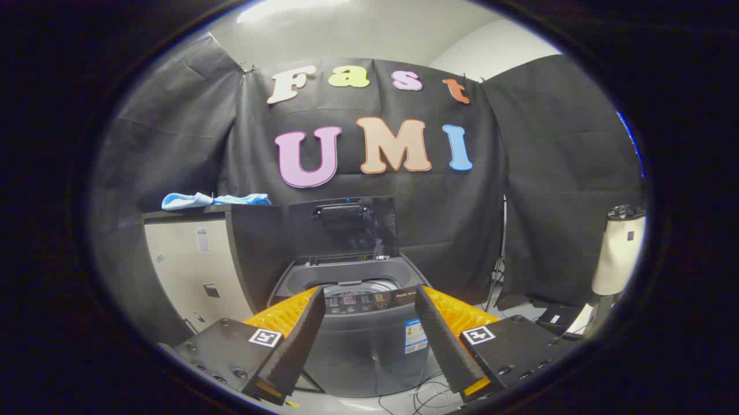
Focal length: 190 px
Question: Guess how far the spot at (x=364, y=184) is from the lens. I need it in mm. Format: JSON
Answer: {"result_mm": 791}

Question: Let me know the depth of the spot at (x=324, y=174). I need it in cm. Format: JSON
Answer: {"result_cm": 76.3}

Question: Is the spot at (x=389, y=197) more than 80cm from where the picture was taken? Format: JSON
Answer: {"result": false}

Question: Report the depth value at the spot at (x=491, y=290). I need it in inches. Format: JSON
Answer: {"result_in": 38.1}

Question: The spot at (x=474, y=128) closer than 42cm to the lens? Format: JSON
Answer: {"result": false}

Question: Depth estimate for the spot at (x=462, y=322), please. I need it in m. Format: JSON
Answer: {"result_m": 0.084}

